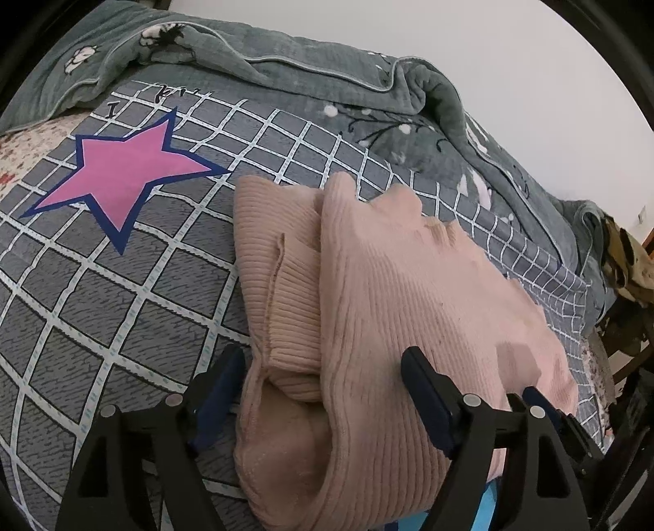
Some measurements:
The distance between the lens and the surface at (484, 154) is 34.7 centimeters.
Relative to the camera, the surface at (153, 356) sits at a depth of 8.8 centimeters.
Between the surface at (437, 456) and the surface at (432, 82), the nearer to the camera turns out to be the surface at (437, 456).
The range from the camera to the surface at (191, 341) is 10.1 centimeters.
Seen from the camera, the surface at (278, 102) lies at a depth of 26.1 centimeters.
